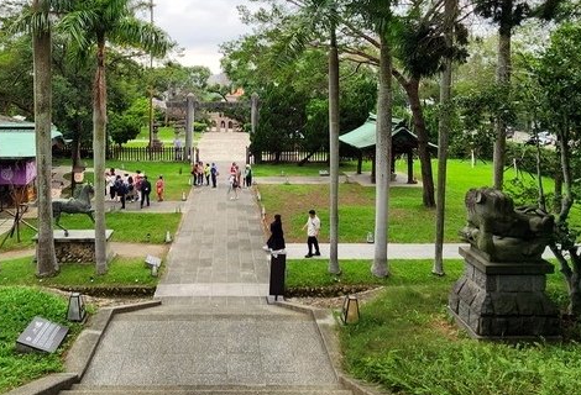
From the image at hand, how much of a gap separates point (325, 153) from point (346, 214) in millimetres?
12687

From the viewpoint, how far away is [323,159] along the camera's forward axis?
28485 millimetres

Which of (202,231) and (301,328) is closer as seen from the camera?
(301,328)

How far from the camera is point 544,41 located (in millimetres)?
7027

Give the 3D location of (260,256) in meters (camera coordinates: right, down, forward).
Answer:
(-0.86, 1.41, 11.99)

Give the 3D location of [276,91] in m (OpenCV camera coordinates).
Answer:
(-0.90, -5.90, 24.65)

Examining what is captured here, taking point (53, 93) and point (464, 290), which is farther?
point (53, 93)

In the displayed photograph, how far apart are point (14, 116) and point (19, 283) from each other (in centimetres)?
1929

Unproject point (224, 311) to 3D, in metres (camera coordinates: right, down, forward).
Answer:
(-1.25, 1.98, 8.50)

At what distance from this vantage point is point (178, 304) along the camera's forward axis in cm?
886

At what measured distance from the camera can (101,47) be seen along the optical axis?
853 cm

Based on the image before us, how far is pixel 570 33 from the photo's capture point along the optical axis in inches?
250

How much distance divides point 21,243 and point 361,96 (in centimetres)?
1819

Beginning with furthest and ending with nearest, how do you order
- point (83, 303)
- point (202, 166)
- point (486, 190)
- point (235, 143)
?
1. point (235, 143)
2. point (202, 166)
3. point (83, 303)
4. point (486, 190)

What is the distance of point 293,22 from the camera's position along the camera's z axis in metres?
8.92

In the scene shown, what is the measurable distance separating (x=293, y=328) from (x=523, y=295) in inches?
129

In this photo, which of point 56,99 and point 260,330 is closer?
point 260,330

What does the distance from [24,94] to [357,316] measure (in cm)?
2206

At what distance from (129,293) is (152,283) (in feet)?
1.63

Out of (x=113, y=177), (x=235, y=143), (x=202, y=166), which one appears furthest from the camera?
(x=235, y=143)

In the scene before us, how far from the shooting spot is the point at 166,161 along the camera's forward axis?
27.7m

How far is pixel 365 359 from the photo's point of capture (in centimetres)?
598

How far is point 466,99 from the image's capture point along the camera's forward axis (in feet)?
23.2
